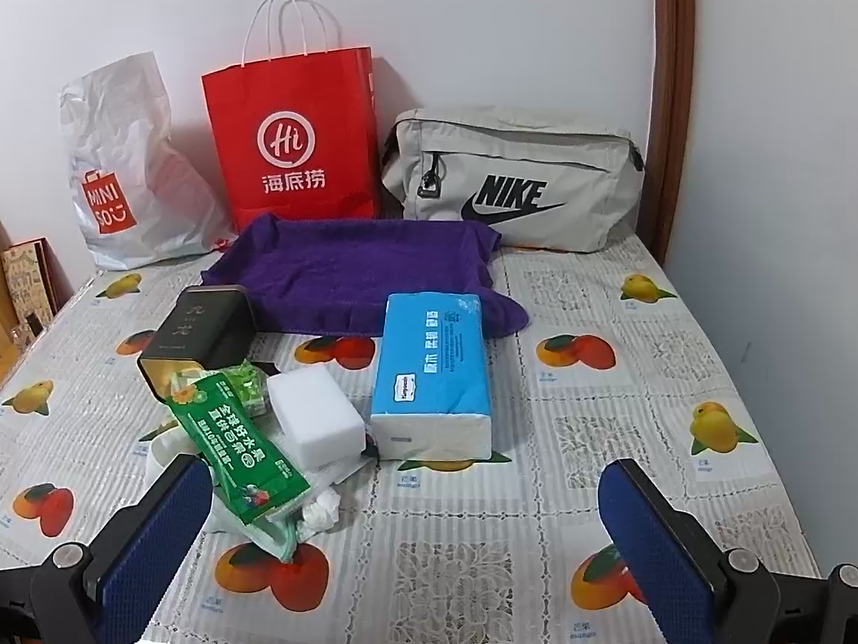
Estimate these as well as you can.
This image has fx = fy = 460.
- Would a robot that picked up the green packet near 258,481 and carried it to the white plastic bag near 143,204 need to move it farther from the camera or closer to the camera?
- farther
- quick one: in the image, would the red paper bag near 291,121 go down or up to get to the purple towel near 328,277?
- down
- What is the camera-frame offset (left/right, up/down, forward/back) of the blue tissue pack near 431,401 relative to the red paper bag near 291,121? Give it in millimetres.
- right 177 mm, down 340 mm, back 246 mm
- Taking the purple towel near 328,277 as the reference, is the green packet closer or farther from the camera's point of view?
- closer
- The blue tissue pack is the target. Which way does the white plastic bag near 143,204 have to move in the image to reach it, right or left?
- right
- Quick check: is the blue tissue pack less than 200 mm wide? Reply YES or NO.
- YES
